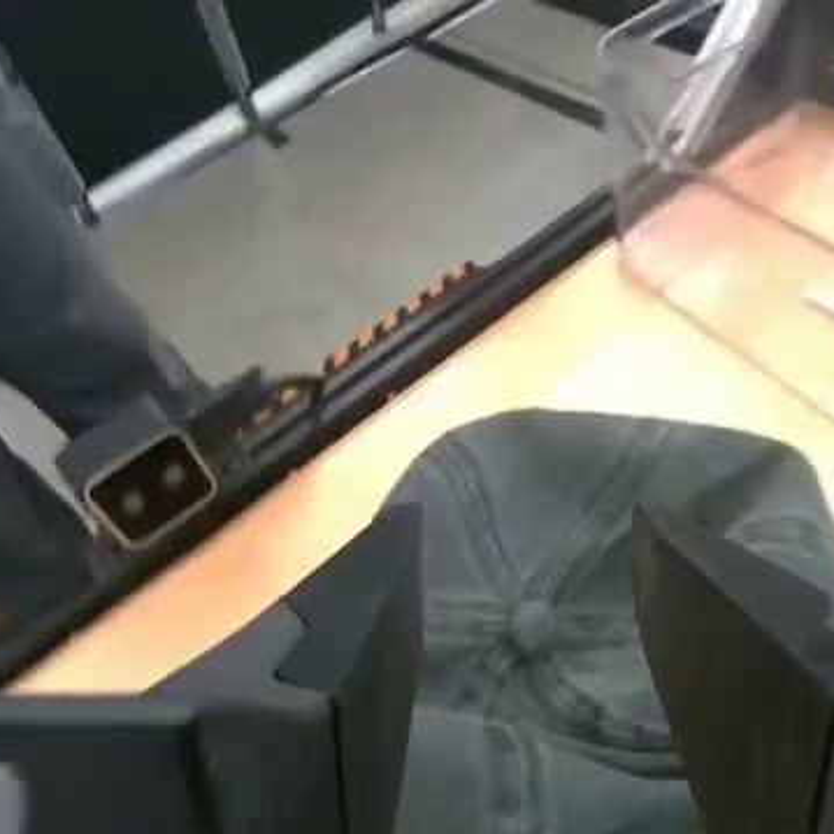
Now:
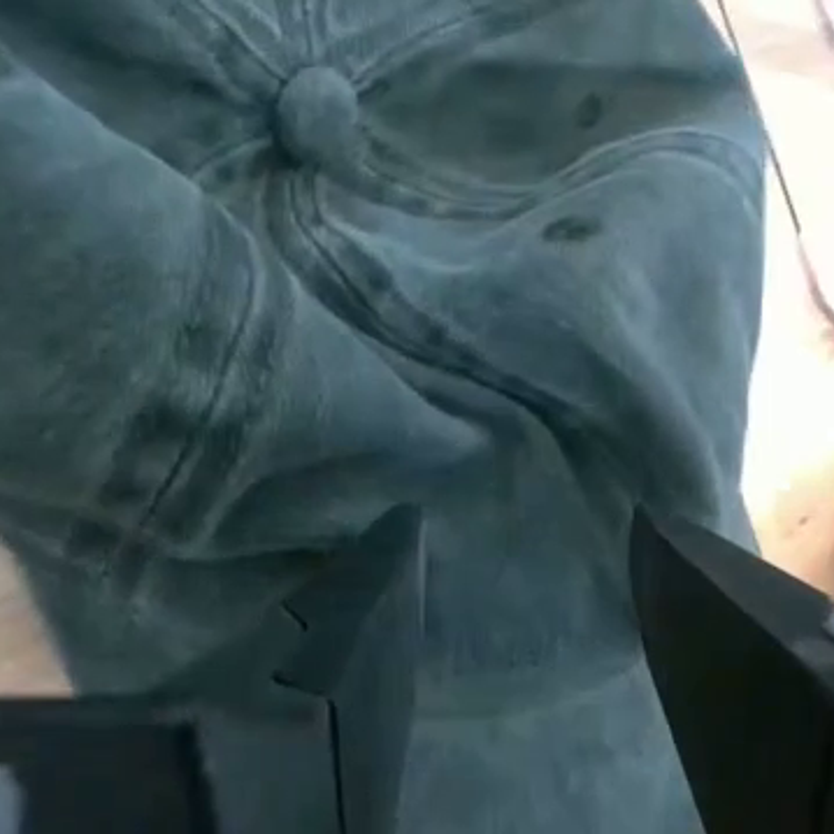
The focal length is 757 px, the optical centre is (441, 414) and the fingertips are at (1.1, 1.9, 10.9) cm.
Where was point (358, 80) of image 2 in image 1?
[546, 595]
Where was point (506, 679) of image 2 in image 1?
out of view
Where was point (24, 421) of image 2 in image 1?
out of view
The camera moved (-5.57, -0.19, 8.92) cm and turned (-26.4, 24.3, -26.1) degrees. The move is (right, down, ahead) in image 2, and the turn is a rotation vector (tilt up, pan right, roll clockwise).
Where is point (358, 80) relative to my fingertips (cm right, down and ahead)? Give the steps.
Same point in image 1: (546, 595)
Lens distortion: small
Without the rotation = (546, 595) rotated by (26.4, -24.3, 26.1) degrees = (211, 199)
Parallax in x = 211 - 358 = -147 px
Pixels from centre = 211 - 441 = -230 px
Depth = (focal length * move right - pixels from centre * move ahead) / parallax = (757 * (-5.57) - (-230) * 8.92) / (-147) = (-4216.49 - (-2051.6)) / (-147) = -2164.89 / (-147) = 14.7 cm
Right of the camera = (x - centre x) * depth / focal length = (358 - 441) * 14.7 / 757 = -1.6 cm
Down from the camera = (y - centre y) * depth / focal length = (80 - 414) * 14.7 / 757 = -6.5 cm
Offset = (right, down, depth) - fingertips = (-1.6, -6.5, 14.7) - (1.1, 1.9, 10.9) = (-2.7, -8.4, 3.8) cm
Would closing now pinch that exact spot? no
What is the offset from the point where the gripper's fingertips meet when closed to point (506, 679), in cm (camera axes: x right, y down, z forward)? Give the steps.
Same point in image 1: out of view, so can't triangulate
Depth ~ 13.8 cm
Right of the camera = (x - centre x) * depth / focal length = (506 - 441) * 13.8 / 757 = 1.2 cm
Down from the camera = (y - centre y) * depth / focal length = (679 - 414) * 13.8 / 757 = 4.8 cm
Offset = (right, down, depth) - fingertips = (1.2, 4.8, 13.8) - (1.1, 1.9, 10.9) = (0.1, 2.9, 2.9) cm
Would closing now pinch that exact spot? no
